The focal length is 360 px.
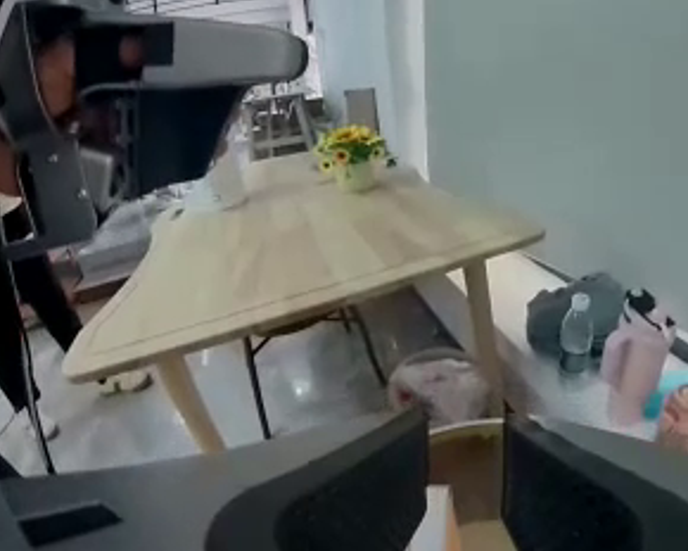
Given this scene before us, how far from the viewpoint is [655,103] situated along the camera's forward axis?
0.428m

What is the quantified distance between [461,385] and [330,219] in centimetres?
48.8

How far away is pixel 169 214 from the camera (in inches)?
43.83

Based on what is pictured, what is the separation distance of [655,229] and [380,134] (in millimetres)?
1339

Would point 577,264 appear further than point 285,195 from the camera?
No

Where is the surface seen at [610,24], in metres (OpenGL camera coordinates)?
(0.475, 0.486, -0.459)

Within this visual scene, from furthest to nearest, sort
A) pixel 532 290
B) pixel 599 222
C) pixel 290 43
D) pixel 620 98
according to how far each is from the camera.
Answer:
1. pixel 532 290
2. pixel 599 222
3. pixel 620 98
4. pixel 290 43

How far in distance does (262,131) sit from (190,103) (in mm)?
2780

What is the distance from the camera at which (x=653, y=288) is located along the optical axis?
562 mm

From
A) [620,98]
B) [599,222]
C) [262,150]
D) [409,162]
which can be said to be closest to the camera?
[620,98]

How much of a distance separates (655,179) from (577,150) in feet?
0.712

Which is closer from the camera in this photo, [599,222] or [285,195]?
[599,222]

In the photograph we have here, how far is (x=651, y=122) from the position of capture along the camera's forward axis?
45.3 centimetres

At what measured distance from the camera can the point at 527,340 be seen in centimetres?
75.6

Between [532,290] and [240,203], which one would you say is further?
[240,203]

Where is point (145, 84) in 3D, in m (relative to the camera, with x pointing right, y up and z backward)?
(-0.087, 0.075, -0.140)

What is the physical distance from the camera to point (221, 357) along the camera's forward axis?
1.704 m

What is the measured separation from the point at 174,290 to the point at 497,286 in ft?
2.639

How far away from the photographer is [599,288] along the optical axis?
623 millimetres

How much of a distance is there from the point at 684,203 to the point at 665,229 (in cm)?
7.2

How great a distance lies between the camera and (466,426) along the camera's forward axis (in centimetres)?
57.8

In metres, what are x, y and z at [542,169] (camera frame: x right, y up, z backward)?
(0.503, 0.277, -0.808)

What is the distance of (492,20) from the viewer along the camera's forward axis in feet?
2.652
